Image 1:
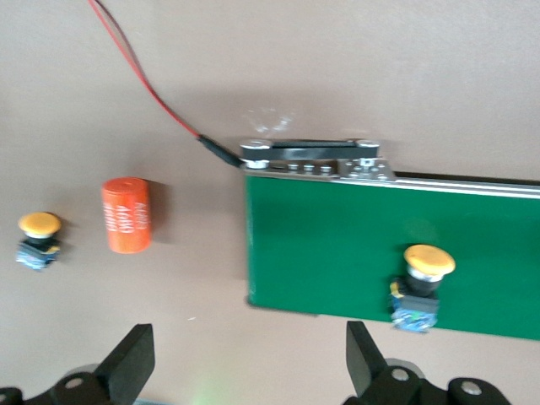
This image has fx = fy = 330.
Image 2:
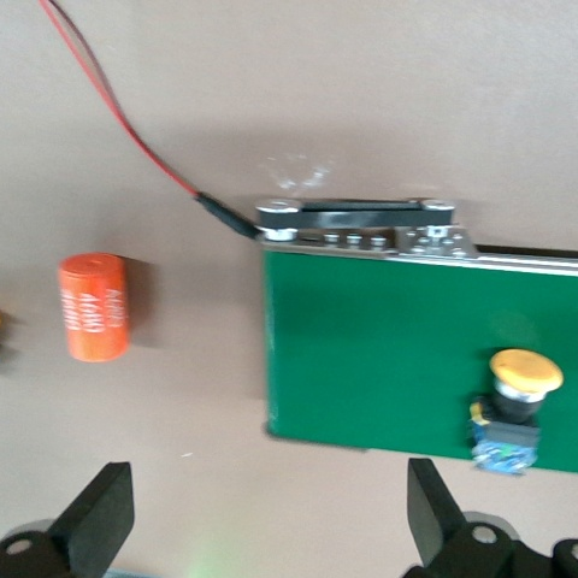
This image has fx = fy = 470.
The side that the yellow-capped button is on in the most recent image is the right.
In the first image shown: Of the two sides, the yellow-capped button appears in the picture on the right.
